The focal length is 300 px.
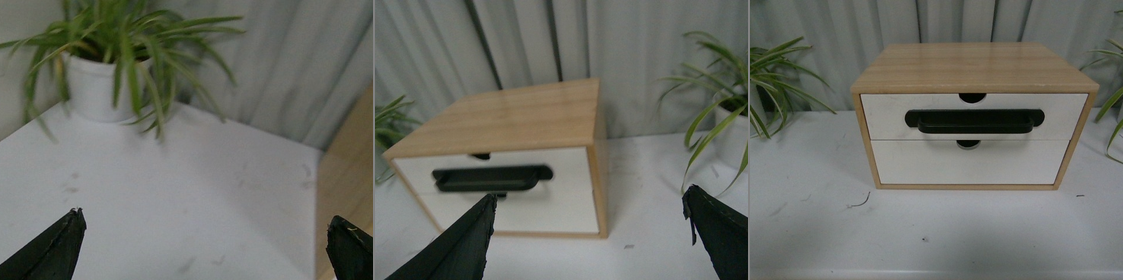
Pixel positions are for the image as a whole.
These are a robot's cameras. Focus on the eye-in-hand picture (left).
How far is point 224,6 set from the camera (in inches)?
21.82

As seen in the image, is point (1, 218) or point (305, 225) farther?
point (305, 225)

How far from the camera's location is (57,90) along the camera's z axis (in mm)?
600

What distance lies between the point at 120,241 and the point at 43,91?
0.337 metres

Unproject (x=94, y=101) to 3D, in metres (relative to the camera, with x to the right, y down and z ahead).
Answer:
(-0.169, -0.070, 0.549)

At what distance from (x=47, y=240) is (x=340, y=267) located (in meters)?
0.086

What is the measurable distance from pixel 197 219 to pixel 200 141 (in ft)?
0.627

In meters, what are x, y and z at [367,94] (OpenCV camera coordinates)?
(0.278, -0.071, 0.477)

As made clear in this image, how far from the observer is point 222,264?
40.0 centimetres

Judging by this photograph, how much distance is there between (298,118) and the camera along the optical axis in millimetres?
636

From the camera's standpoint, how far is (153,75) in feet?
1.739

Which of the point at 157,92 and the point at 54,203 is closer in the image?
the point at 54,203

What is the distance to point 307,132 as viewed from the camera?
648mm

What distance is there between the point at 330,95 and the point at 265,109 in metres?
0.129

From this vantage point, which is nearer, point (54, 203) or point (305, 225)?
point (54, 203)

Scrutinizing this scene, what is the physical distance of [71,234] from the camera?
0.287ft

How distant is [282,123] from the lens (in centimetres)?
65.6
